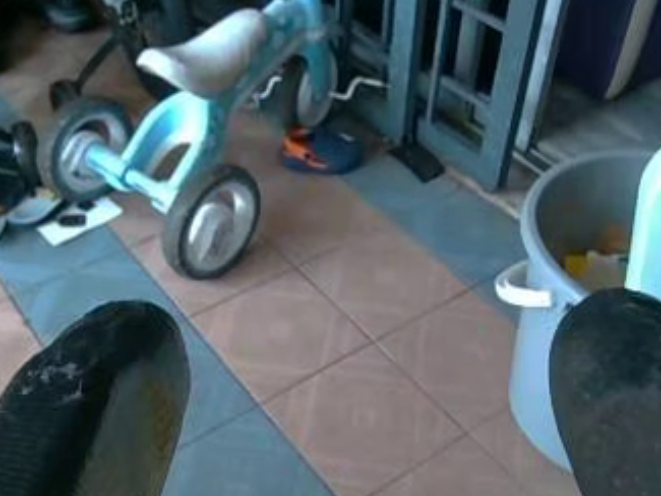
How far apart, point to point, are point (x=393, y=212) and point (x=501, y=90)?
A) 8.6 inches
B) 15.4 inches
A) 8.6 inches
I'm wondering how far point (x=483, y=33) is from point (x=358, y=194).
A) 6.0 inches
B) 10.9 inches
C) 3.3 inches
B) 10.9 inches
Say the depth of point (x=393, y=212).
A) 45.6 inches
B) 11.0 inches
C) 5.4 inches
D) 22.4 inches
A) 45.6 inches
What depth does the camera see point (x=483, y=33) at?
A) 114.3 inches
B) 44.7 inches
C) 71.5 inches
B) 44.7 inches
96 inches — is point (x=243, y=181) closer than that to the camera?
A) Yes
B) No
A) Yes
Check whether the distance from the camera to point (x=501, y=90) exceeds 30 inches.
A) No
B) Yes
B) Yes
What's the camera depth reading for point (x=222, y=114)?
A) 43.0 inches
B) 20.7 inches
A) 43.0 inches
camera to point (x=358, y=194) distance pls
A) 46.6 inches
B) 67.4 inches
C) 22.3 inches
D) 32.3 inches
A) 46.6 inches
